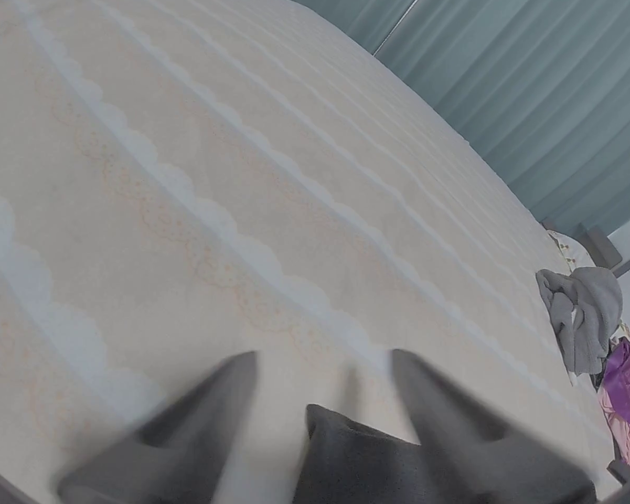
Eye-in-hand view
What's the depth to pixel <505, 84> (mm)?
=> 960 millimeters
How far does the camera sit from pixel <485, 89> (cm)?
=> 101.6 centimeters
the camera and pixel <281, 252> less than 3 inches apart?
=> no
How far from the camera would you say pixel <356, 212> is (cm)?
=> 19.3 centimeters
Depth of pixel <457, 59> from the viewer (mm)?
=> 992 millimeters
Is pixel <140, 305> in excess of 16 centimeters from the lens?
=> no
